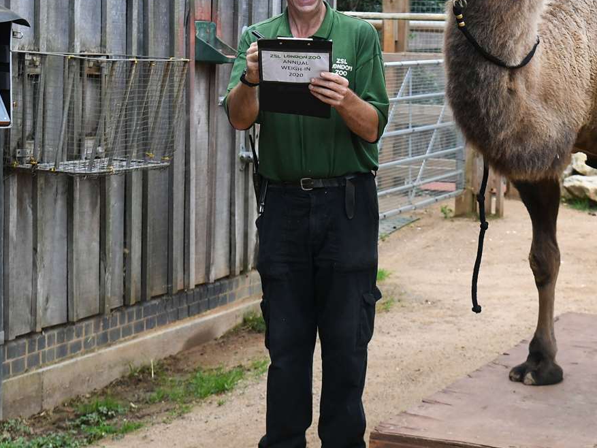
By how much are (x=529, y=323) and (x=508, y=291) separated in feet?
3.25

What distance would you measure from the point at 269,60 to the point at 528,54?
1182 mm

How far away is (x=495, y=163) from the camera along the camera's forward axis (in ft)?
14.6

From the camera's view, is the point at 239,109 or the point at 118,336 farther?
the point at 118,336

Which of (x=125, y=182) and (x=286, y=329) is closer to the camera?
(x=286, y=329)

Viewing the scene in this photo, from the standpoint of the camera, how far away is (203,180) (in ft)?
22.7

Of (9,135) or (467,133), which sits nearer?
(467,133)

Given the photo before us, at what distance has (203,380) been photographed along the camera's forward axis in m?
6.38

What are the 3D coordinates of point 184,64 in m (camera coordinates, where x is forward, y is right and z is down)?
(6.48, -0.68, -0.95)

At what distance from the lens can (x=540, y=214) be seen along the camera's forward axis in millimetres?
5414

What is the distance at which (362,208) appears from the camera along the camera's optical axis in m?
4.38

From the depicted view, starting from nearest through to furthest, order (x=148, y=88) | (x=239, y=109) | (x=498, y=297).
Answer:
(x=239, y=109), (x=148, y=88), (x=498, y=297)

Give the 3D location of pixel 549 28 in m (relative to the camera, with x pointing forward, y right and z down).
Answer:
(4.66, 1.10, -0.85)

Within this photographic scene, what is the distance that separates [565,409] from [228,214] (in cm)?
299

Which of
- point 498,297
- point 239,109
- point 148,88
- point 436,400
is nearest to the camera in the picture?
point 239,109

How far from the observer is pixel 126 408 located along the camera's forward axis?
599 centimetres

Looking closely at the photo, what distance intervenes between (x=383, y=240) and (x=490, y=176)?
1.72 metres

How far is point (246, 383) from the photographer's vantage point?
639cm

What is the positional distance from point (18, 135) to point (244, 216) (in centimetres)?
224

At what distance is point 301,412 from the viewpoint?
4.59m

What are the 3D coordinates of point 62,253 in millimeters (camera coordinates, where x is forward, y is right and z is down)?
(5859, -1246, 155)

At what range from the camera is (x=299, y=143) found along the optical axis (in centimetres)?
429

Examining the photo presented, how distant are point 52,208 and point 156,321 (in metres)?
1.25
